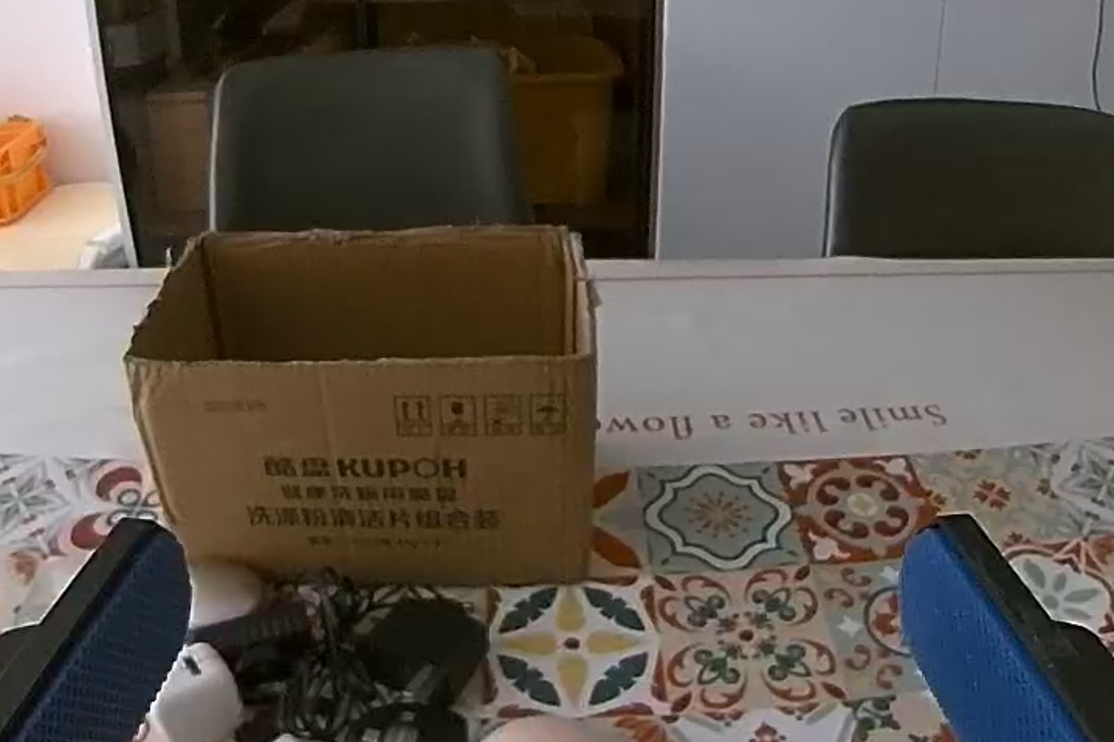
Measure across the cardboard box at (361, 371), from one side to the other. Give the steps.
Actual size ≈ 20.2 cm
Opposite edges: (361, 234), (361, 578)
Size in pixels = 578 - 234 = 344 px
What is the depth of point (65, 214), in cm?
163.4
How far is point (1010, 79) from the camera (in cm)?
123.2
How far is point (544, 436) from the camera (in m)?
0.46
